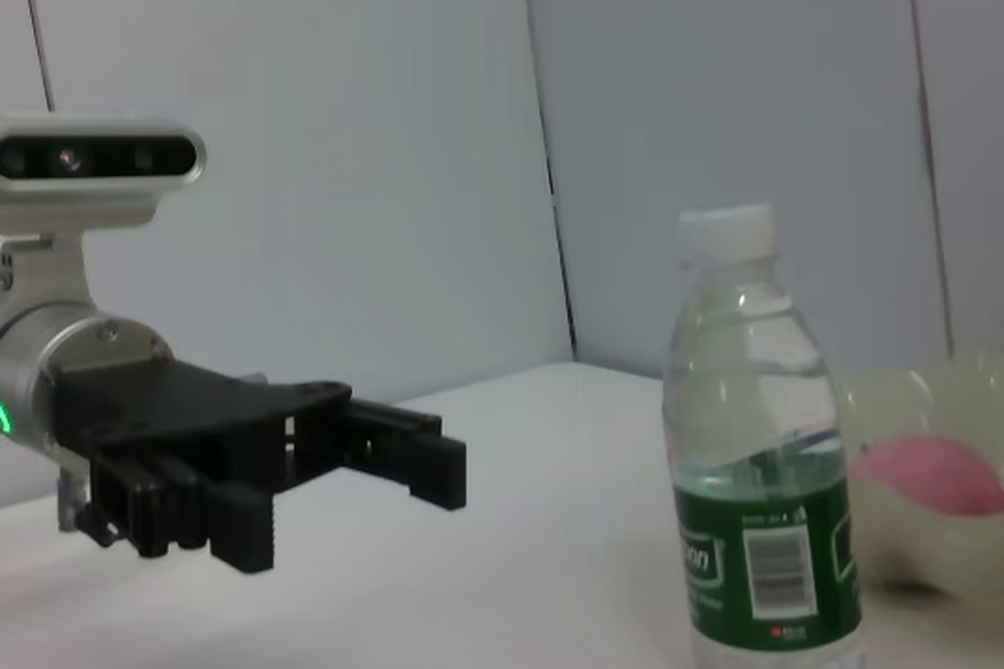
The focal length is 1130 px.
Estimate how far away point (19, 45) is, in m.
0.803
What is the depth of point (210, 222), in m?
0.869
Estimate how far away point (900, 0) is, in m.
0.630
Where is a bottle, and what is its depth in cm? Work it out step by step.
Pixel: (761, 484)
Edges: (668, 453), (843, 432)
Size in pixels = √((843 - 668)² + (453 - 432)²) = 176 px
Actual size ≈ 5.9 cm
Distance from the camera = focal length × actual size / size in pixels = 1130 × 5.9 / 176 = 37.9 cm
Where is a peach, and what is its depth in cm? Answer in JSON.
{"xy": [930, 475], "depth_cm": 46.1}
